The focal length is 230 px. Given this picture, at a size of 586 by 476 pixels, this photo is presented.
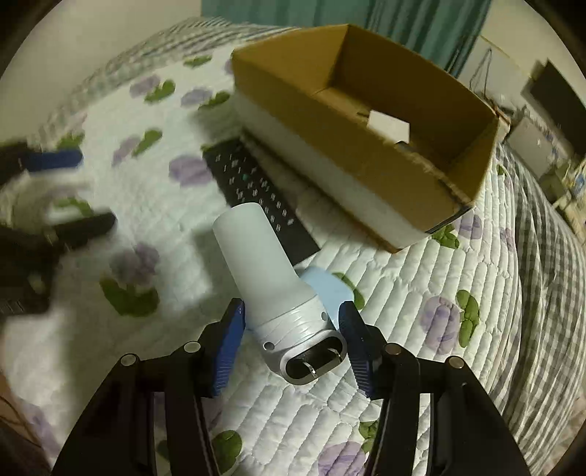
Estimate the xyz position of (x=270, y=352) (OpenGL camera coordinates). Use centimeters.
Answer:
(-1.1, -4.9, -9.6)

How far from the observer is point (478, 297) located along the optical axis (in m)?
0.155

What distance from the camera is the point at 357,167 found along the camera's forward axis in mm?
143

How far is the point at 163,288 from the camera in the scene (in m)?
0.144

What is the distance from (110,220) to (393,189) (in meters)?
0.178

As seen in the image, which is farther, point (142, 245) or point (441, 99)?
point (441, 99)

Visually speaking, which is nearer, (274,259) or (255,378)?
(274,259)

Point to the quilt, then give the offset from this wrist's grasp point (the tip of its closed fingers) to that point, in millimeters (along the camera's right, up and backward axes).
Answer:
(421,278), offset (114, 8, -48)

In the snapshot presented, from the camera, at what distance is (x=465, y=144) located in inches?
7.98

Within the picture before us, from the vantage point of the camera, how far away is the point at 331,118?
0.126 m

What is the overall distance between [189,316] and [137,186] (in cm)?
13.7

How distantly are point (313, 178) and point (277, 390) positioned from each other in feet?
0.572

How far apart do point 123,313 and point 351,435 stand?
0.594 feet

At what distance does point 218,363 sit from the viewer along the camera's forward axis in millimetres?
68

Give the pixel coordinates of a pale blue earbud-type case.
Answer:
(326, 289)

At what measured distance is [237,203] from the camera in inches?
7.32

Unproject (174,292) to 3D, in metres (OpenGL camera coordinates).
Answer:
(-0.085, -0.034, -0.146)

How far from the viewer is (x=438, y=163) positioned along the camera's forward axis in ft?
0.775

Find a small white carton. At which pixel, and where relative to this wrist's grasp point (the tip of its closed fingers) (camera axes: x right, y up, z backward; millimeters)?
(388, 125), offset (110, 176, -88)

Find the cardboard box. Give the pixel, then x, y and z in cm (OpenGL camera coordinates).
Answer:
[352, 154], at (3.9, 6.1, -13.8)

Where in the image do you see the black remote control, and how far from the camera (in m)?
(256, 194), 0.189 m

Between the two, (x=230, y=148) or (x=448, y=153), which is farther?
(x=448, y=153)
